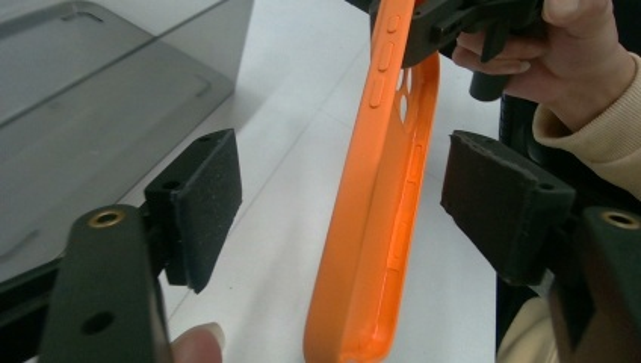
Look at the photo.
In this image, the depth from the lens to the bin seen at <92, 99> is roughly 13.2 cm.
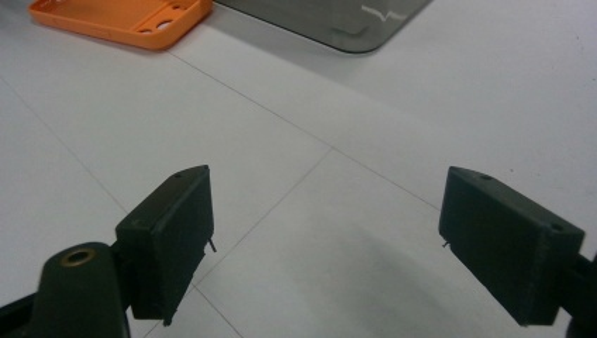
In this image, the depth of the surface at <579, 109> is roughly 16.9 cm.
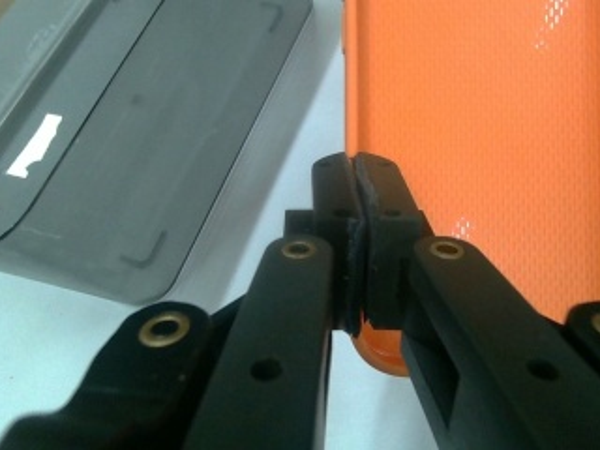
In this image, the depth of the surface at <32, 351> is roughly 21.4 cm.
